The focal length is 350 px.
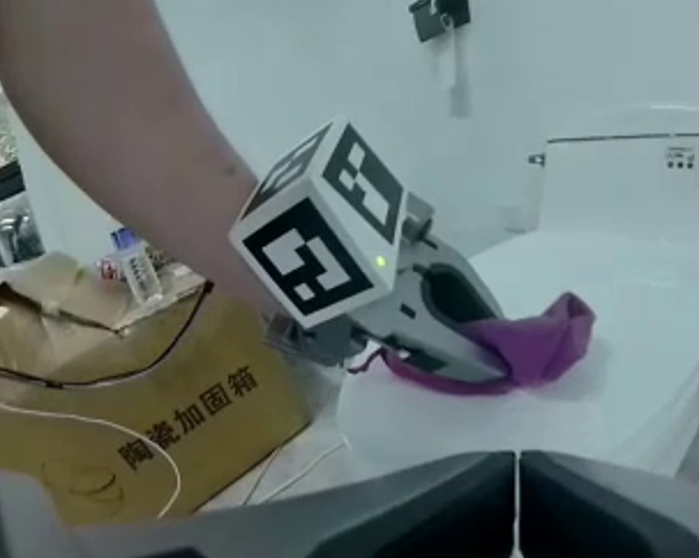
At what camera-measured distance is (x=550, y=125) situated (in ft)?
2.60

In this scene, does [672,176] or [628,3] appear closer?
[672,176]

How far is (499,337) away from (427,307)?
0.05m

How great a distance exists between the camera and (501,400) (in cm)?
23.6

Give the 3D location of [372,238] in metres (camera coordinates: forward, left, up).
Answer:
(0.173, -0.011, 0.019)

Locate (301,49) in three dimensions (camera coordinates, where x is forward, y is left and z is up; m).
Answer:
(1.773, 0.337, 1.182)

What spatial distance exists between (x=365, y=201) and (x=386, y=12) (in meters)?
1.45

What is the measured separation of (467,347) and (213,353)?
735mm

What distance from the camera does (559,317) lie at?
203 mm

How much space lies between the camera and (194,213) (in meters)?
0.20

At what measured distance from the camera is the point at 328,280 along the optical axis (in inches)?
7.07

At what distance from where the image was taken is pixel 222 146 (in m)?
0.22

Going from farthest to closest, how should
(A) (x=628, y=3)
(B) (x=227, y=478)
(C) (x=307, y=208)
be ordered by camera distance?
(B) (x=227, y=478) > (A) (x=628, y=3) > (C) (x=307, y=208)

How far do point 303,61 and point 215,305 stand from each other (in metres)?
1.52

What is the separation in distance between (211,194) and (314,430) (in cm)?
86.2

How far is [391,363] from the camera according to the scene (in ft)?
0.95

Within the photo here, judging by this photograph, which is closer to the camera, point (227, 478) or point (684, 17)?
point (684, 17)

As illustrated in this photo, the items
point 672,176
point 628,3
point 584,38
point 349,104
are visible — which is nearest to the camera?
point 672,176

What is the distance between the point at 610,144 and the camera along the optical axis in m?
0.43

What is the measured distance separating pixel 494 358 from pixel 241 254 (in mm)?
170

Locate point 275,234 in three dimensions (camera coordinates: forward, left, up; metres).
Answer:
(0.177, 0.035, 0.021)

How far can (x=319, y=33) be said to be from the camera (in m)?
1.70

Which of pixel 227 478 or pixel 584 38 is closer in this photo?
pixel 584 38
